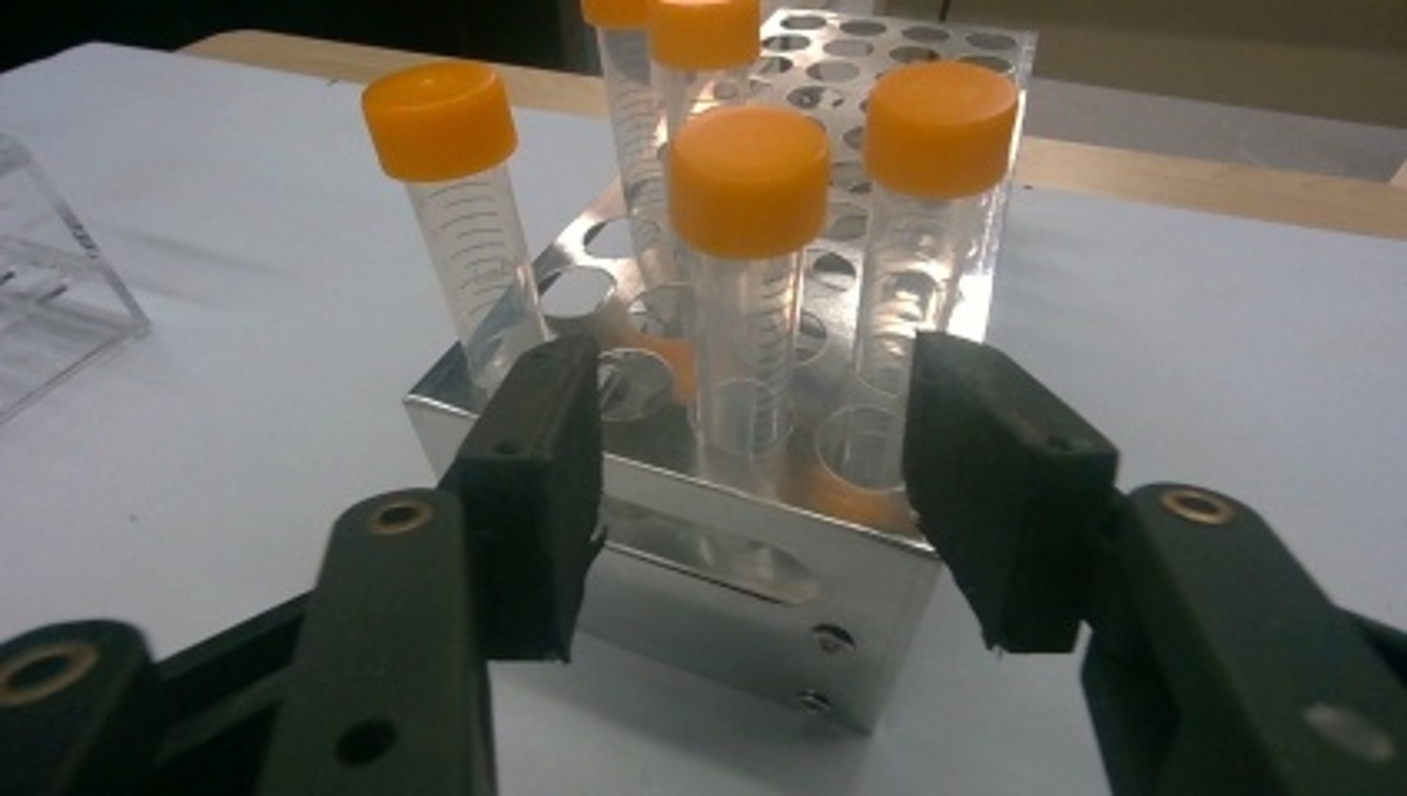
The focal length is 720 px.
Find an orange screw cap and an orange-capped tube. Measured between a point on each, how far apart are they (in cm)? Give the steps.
Orange screw cap: pixel (436, 111), depth: about 10.1 cm
Orange-capped tube: pixel (748, 154), depth: about 8.9 cm
Gap across the image: about 4.4 cm
Depth gap = 10.1 - 8.9 = 1.2 cm
Total distance = sqrt(gap across the image^2 + depth gap^2) = sqrt(4.4^2 + 1.2^2) = 4.6 cm
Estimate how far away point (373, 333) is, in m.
0.266
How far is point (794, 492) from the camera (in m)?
0.119
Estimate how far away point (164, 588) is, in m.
0.191
